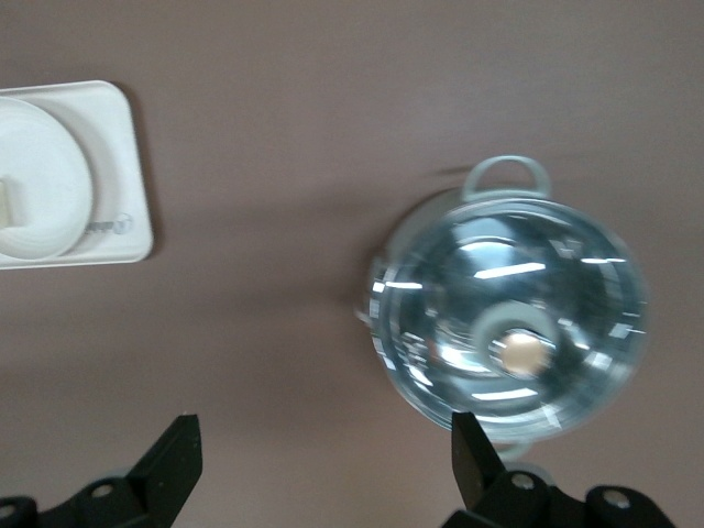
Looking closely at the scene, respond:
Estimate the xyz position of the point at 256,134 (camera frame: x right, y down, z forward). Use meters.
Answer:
(-0.116, -0.155, 0.504)

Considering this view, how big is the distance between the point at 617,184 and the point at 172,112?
0.525m

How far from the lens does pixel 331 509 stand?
0.625 meters

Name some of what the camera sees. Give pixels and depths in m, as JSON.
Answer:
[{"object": "tray", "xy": [121, 166], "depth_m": 0.526}]

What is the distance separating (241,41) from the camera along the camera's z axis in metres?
0.480

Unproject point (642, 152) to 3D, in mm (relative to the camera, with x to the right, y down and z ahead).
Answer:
(320, -126, 468)

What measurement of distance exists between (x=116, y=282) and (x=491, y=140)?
1.670 ft

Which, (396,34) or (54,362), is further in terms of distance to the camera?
(54,362)

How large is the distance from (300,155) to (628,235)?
394mm

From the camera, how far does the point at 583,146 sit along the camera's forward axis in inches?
18.60

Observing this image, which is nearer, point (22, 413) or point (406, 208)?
point (406, 208)

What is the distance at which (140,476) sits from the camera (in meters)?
0.114

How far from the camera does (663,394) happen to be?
533 millimetres

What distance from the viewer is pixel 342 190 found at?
51.0 cm

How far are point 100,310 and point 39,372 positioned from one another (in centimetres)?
14.8

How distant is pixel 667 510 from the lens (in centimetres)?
57.2

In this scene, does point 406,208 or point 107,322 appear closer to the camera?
point 406,208

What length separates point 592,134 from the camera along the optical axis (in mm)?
468
